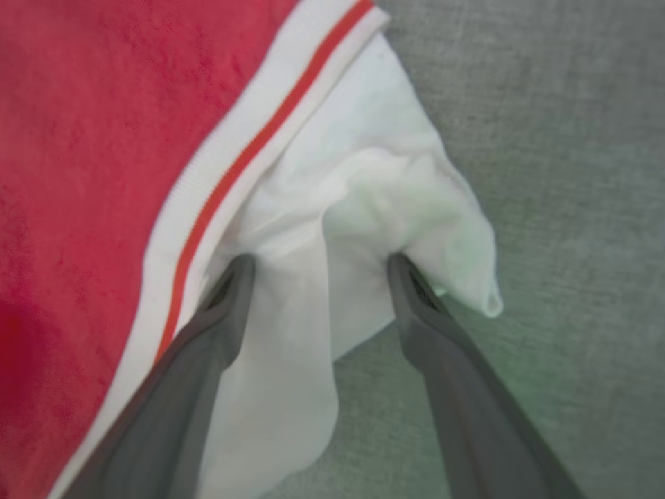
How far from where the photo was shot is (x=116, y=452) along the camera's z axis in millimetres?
53

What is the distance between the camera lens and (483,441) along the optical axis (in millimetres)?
60

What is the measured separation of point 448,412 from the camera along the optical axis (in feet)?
0.23

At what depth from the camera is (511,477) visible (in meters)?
0.06

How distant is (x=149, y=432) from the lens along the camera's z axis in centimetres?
5.7

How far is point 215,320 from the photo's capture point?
0.08 metres

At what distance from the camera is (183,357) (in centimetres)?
7.1

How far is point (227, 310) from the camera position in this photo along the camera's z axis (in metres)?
0.08

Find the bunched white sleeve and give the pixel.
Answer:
(373, 195)
